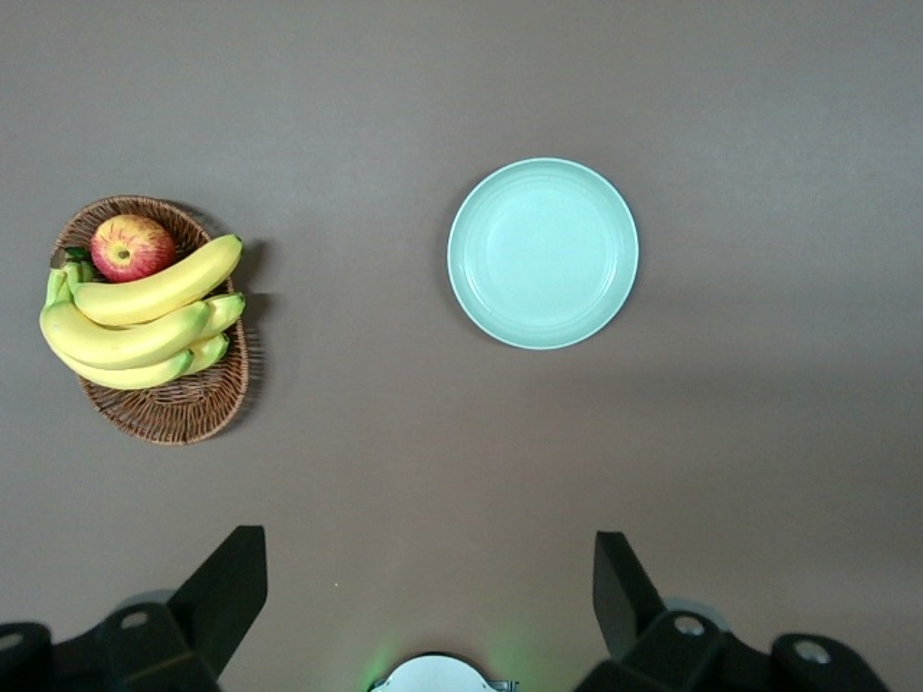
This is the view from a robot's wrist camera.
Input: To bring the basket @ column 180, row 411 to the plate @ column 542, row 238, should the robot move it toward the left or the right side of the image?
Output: right
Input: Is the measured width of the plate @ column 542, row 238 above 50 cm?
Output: No
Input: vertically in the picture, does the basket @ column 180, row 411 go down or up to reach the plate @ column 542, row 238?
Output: up
